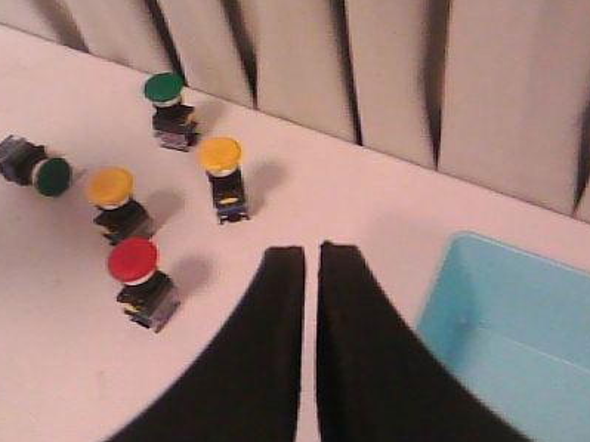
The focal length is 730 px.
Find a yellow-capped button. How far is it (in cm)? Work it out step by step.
Pixel: (108, 188)
Edges: (86, 186), (132, 186)
Size in the image = 132 - 86 = 46 px
True size: about 3.9 cm
Distance = focal length * true size / size in the image = 730 * 3.9 / 46 = 61.9 cm
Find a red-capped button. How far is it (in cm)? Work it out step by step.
Pixel: (133, 257)
Edges: (114, 277), (150, 242)
Size in the image = sqrt((150 - 114)^2 + (277 - 242)^2) = 50 px
True size: about 3.6 cm
Distance = focal length * true size / size in the image = 730 * 3.6 / 50 = 52.6 cm
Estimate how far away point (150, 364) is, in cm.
57.3
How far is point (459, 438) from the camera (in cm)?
6.5
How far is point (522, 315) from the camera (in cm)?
54.1
